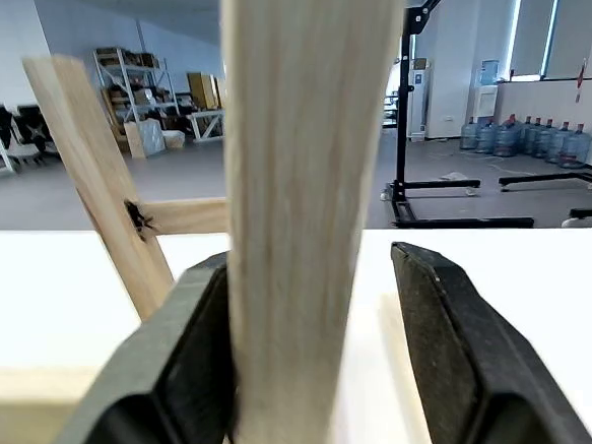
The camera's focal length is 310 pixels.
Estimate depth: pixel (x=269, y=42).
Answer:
5.4 cm
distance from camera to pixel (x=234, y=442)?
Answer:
7.6 cm
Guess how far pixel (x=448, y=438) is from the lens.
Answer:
5.7 cm
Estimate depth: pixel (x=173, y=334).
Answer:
5.8 cm
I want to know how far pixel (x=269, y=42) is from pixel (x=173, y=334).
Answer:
5.5 cm
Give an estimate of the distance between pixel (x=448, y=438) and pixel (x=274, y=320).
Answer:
4.2 cm
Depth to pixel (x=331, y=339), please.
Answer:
6.7 cm
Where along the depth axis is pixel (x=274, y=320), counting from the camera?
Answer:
6.6 cm
